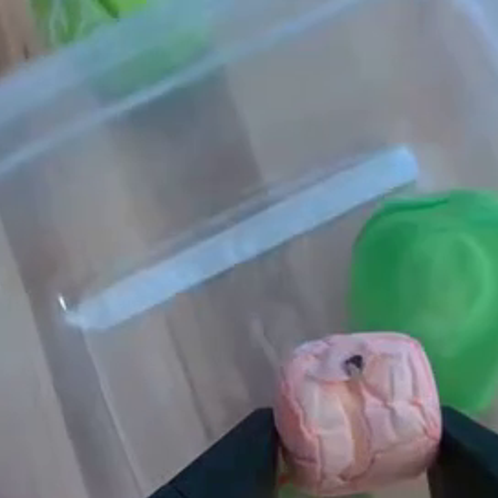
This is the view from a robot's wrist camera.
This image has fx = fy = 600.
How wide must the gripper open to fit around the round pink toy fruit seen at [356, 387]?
2.6 cm.
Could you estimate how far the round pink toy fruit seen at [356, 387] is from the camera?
9.6 cm.
